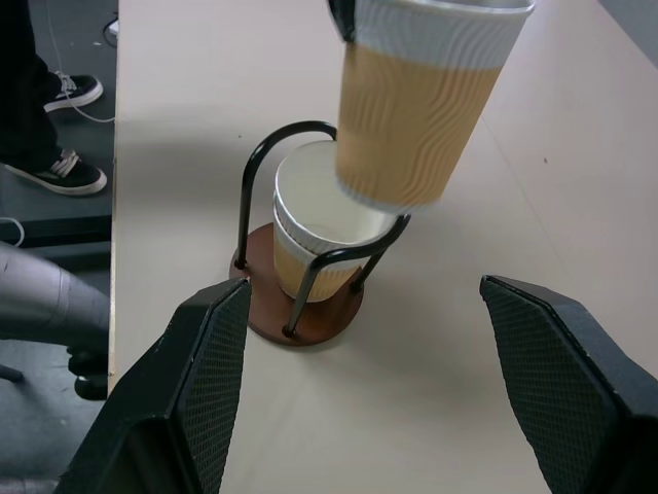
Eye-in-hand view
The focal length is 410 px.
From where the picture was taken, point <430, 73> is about 14.2 cm away.
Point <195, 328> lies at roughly 7.2 cm from the camera.
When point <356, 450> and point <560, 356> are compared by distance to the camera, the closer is point <560, 356>.
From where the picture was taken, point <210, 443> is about 7.0 cm away.
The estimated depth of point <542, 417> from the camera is 7.6 cm.
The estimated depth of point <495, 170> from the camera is 43.4 cm.
